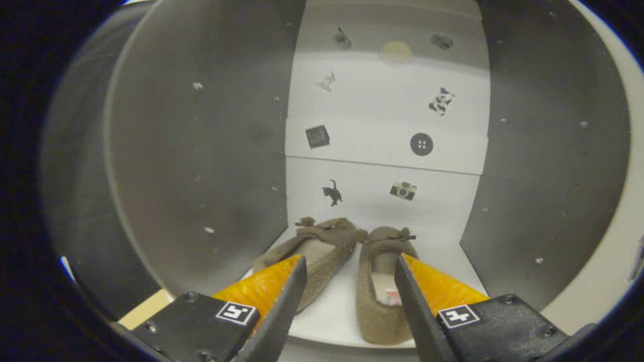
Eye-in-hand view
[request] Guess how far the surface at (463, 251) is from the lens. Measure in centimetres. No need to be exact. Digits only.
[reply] 32
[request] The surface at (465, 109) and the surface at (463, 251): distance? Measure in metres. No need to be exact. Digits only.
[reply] 0.31
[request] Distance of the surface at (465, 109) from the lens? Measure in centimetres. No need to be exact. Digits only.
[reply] 28
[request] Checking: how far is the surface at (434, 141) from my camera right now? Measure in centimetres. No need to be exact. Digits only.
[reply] 31
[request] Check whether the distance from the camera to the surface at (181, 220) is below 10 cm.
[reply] no
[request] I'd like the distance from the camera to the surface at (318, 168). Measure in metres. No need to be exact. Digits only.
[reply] 0.38
